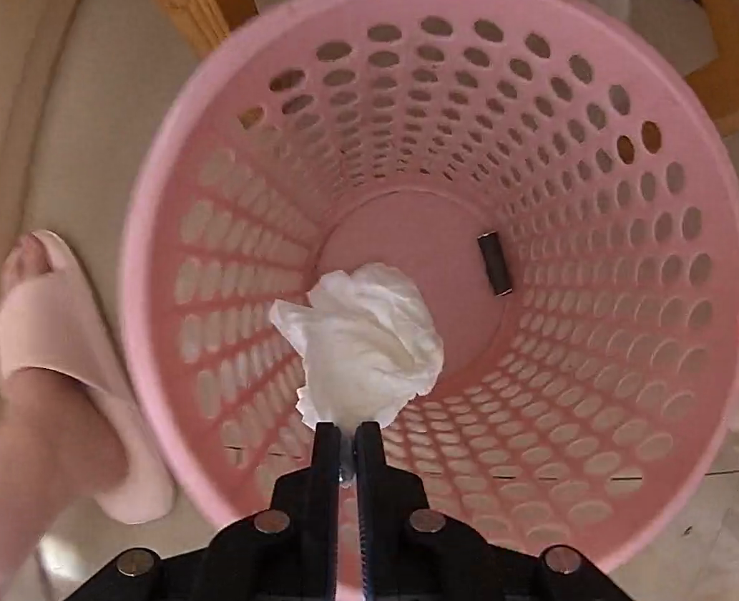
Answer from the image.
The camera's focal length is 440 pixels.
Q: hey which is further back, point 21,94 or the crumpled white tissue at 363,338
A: point 21,94
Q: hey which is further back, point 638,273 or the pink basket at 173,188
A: point 638,273
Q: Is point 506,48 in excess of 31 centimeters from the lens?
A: Nope.
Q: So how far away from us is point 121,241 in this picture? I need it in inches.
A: 13.1
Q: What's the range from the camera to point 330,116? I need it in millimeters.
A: 194
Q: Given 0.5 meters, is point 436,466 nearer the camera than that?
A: Yep.
